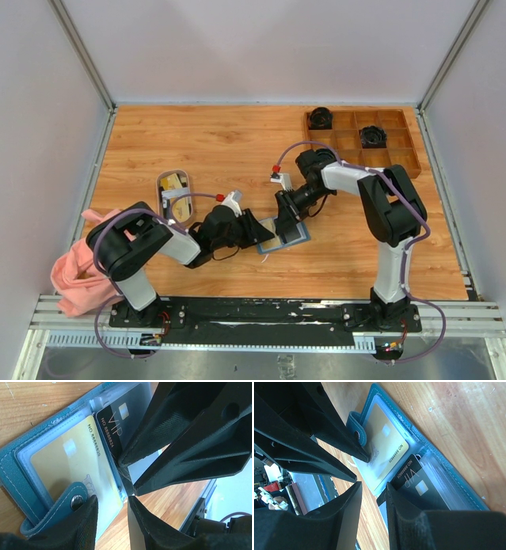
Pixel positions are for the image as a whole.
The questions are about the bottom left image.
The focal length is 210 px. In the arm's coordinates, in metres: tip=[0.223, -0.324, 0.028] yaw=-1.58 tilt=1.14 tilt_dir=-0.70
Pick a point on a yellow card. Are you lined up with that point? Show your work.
Yellow card: pixel (64, 457)
Going straight down, the gripper lands at: (99, 496)
Gap right in the image ~ -0.035 m
Gap up in the image ~ 0.030 m
Image right, in the arm's axes = (cos(yaw), sin(yaw)) = (cos(-1.58), sin(-1.58)) = (-0.009, -1.000)
Image up, in the arm's axes = (-sin(yaw), cos(yaw)) = (1.000, -0.009)
Move = gap right * image right + gap up * image up = -0.035 * (-0.009, -1.000) + 0.030 * (1.000, -0.009) = (0.030, 0.035) m
Target = tip + move = (0.223, -0.324) + (0.030, 0.035) = (0.253, -0.289) m
Length of the move = sqrt(0.030**2 + 0.035**2) = 0.046 m
Lined up (within 0.02 m)? 0.046 >= 0.02, so no
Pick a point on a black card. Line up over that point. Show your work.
Black card: pixel (121, 419)
Going straight down, the gripper lands at: (99, 496)
Gap right in the image ~ 0.015 m
Gap up in the image ~ 0.059 m
Image right, in the arm's axes = (cos(yaw), sin(yaw)) = (cos(-1.58), sin(-1.58)) = (-0.009, -1.000)
Image up, in the arm's axes = (-sin(yaw), cos(yaw)) = (1.000, -0.009)
Move = gap right * image right + gap up * image up = 0.015 * (-0.009, -1.000) + 0.059 * (1.000, -0.009) = (0.059, -0.016) m
Target = tip + move = (0.223, -0.324) + (0.059, -0.016) = (0.282, -0.340) m
Length of the move = sqrt(0.059**2 + (-0.016)**2) = 0.061 m
Lined up before moving (within 0.02 m)? 0.061 >= 0.02, so no
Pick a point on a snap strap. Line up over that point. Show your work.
Snap strap: pixel (67, 505)
Going straight down, the gripper lands at: (99, 496)
Gap right in the image ~ -0.039 m
Gap up in the image ~ 0.002 m
Image right, in the arm's axes = (cos(yaw), sin(yaw)) = (cos(-1.58), sin(-1.58)) = (-0.009, -1.000)
Image up, in the arm's axes = (-sin(yaw), cos(yaw)) = (1.000, -0.009)
Move = gap right * image right + gap up * image up = -0.039 * (-0.009, -1.000) + 0.002 * (1.000, -0.009) = (0.002, 0.039) m
Target = tip + move = (0.223, -0.324) + (0.002, 0.039) = (0.225, -0.285) m
Length of the move = sqrt(0.002**2 + 0.039**2) = 0.039 m
Lined up before moving (within 0.02 m)? 0.039 >= 0.02, so no
